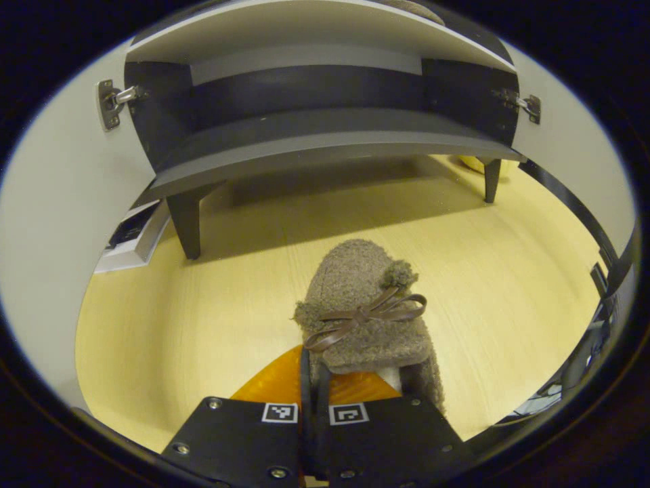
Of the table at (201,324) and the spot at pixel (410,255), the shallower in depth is the table at (201,324).
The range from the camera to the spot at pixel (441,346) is 137 mm.
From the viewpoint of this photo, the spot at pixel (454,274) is 188 mm away.
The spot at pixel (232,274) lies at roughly 200 mm from the camera.
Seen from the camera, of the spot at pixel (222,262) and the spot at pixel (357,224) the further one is the spot at pixel (357,224).
